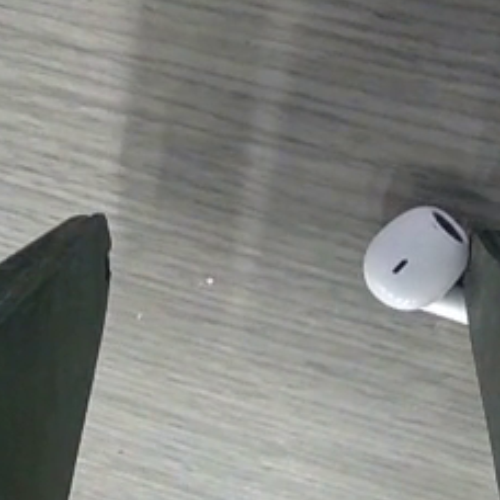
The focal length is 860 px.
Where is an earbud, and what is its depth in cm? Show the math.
Location: (415, 259)
Edge pixels: (364, 262), (465, 266)
Span in pixels = √((465 − 364)² + (266 − 262)²) = 101 px
Actual span ≈ 1.7 cm
Depth = focal length × actual span / span in pixels = 860 × 1.7 / 101 = 14.5 cm
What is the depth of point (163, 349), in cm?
17.4
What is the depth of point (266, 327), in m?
0.166
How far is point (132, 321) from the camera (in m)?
0.173
